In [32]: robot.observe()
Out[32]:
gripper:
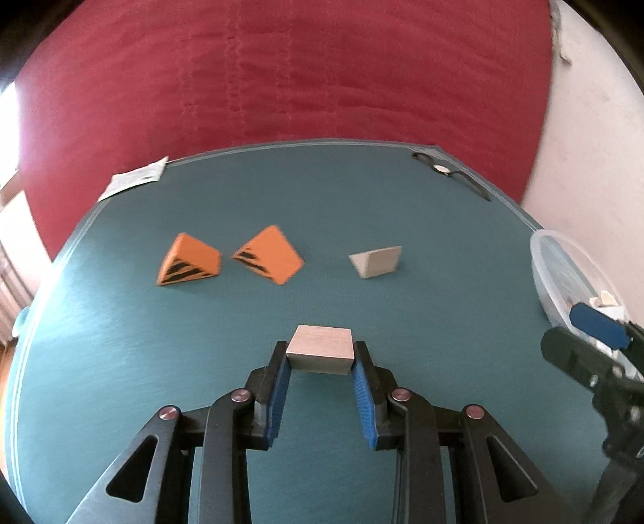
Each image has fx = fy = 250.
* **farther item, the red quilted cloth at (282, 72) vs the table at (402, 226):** the red quilted cloth
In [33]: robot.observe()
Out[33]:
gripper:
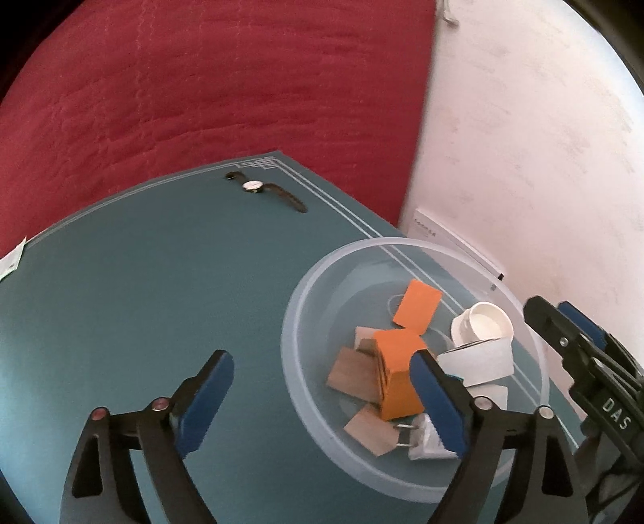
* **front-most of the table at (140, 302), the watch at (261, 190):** the table
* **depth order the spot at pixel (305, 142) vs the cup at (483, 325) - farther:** the spot at pixel (305, 142)
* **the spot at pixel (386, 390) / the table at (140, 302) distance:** 22.1cm
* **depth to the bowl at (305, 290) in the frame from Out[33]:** 17.6cm
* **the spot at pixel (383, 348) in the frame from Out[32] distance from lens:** 15.4cm
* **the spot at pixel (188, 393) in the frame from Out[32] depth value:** 12.5cm
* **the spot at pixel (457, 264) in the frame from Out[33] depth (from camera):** 23.3cm
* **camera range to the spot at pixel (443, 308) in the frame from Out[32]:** 17.7cm
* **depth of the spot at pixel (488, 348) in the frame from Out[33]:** 14.8cm
